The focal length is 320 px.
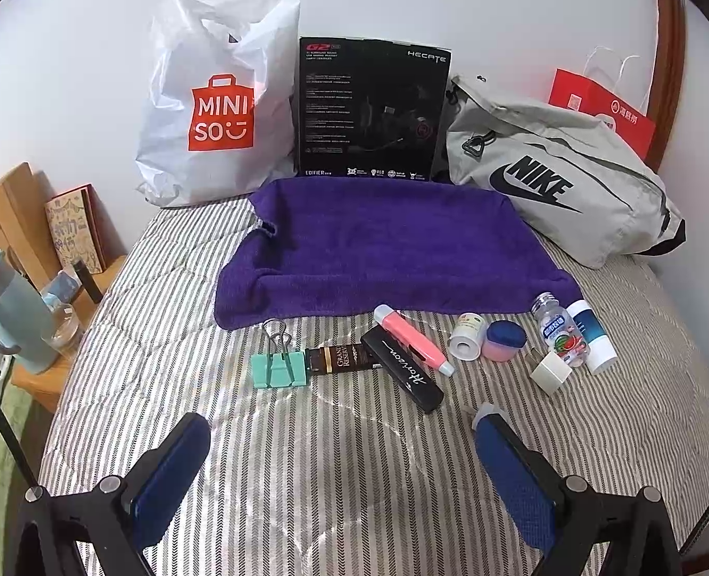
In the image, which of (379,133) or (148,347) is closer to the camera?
(148,347)

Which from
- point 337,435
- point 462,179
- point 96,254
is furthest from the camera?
point 96,254

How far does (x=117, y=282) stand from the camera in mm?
308

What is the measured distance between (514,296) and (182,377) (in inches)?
12.58

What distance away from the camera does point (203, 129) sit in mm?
337

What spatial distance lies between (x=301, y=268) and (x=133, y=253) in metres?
0.243

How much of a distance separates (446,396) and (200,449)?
19.5cm

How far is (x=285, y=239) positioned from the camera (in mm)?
354

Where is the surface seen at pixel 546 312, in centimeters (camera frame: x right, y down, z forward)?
(19.2, 1.9, 27.6)

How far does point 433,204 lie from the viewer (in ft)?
1.421

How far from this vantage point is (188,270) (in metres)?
0.329

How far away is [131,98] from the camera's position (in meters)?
0.422

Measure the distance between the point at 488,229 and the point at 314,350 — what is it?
1.007ft

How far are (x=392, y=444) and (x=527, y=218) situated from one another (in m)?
0.389

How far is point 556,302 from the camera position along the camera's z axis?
28.2cm

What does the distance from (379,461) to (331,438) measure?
0.038 m

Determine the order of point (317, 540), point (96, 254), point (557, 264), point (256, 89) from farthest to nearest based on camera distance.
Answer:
point (96, 254)
point (557, 264)
point (256, 89)
point (317, 540)

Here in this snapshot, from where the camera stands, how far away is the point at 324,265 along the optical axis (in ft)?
1.082

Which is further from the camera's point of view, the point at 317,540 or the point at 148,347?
the point at 148,347

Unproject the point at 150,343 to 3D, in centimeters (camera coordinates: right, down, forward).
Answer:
(-19.1, 4.7, 25.1)

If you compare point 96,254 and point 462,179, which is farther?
point 96,254

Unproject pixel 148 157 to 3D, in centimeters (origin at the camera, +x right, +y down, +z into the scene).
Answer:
(-29.5, -20.1, 36.6)

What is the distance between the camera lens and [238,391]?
22.7 centimetres
